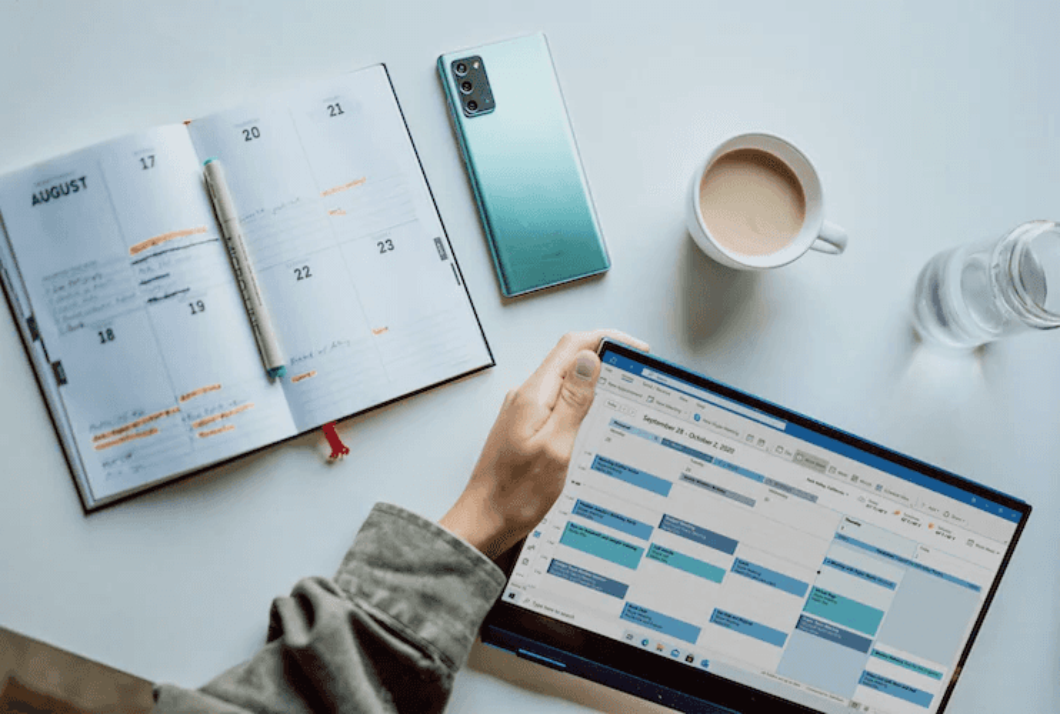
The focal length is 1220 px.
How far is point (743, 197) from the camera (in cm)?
78.6
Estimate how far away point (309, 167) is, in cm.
77.8
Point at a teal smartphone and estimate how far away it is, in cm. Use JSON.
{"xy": [525, 163], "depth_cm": 79.5}
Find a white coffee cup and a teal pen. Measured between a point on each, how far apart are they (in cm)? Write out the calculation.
White coffee cup: at (812, 219), depth ≈ 77.5 cm
Teal pen: at (243, 270), depth ≈ 76.4 cm
Difference across the image ≈ 36.0 cm
Depth difference = 77.5 - 76.4 = 1.1 cm
Distance = sqrt(difference across the image^2 + depth difference^2) = sqrt(36.0^2 + 1.1^2) = 36.0 cm
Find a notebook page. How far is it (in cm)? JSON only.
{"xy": [345, 246], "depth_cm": 78.0}
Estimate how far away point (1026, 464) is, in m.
0.855
